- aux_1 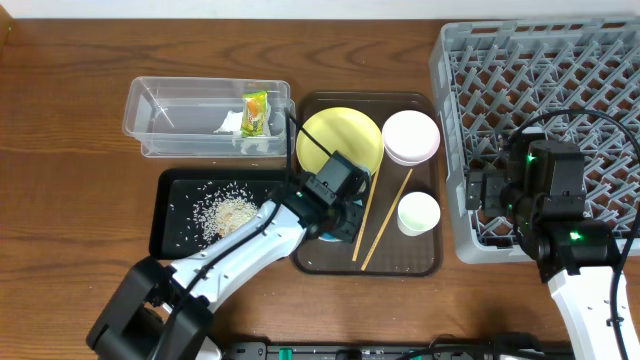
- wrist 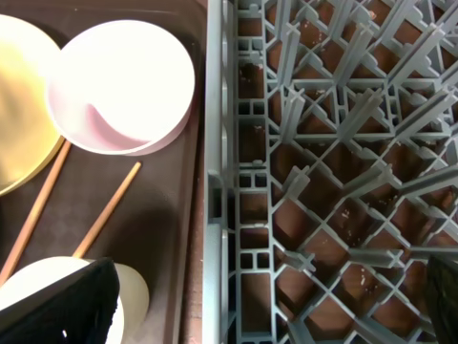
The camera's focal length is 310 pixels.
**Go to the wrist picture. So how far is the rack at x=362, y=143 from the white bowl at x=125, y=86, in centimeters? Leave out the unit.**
22.9

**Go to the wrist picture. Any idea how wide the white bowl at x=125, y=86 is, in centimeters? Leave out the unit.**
11.8

